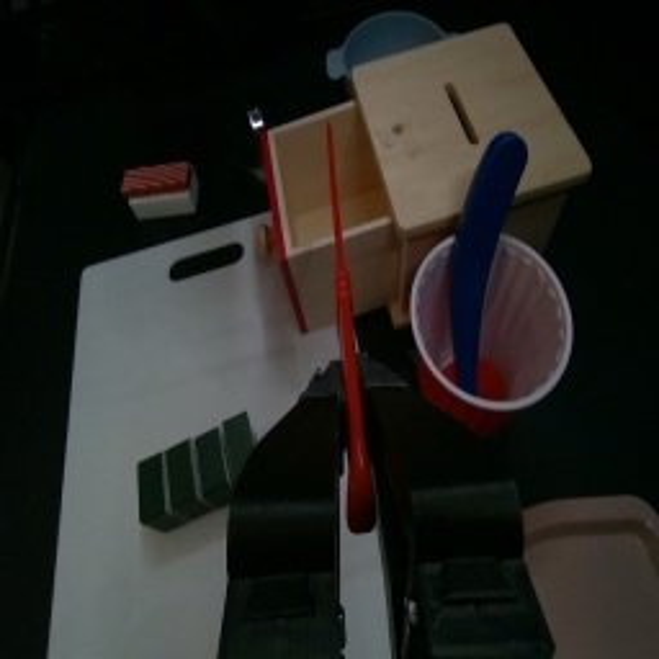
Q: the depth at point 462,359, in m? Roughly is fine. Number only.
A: 0.30
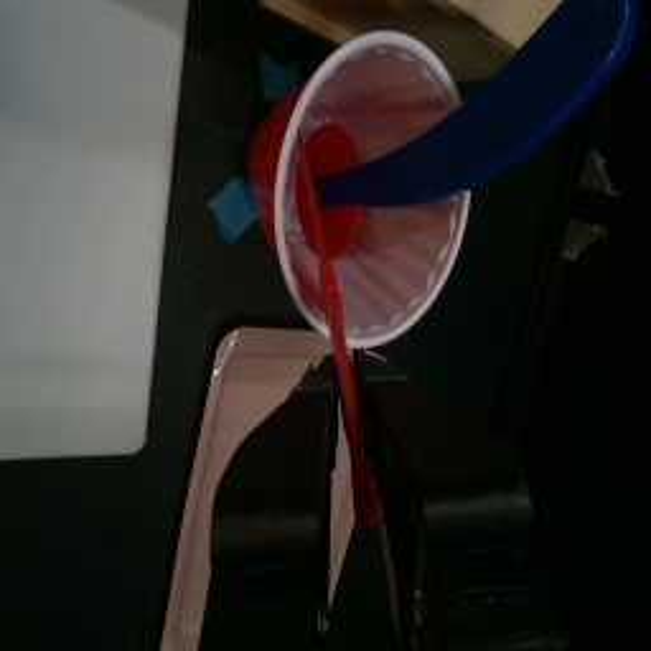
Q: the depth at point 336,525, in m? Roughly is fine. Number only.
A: 0.36
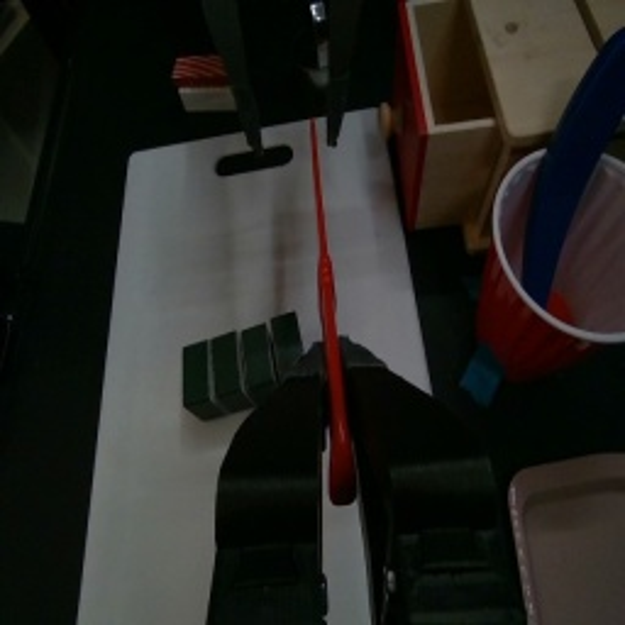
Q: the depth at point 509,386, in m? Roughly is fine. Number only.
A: 0.30
